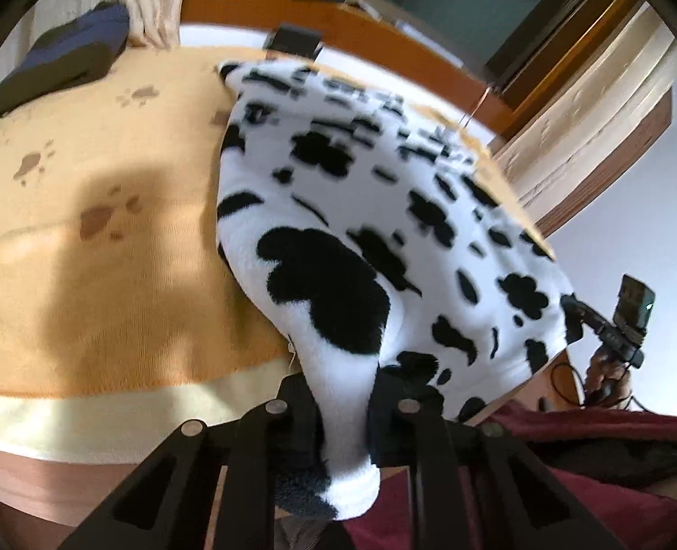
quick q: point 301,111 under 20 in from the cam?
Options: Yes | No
Yes
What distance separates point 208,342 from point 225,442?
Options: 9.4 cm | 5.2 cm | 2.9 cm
9.4 cm
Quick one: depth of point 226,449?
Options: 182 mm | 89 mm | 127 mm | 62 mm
62 mm
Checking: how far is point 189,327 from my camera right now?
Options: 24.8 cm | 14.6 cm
14.6 cm
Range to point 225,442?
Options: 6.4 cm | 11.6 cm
6.4 cm
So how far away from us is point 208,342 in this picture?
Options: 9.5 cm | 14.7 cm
14.7 cm
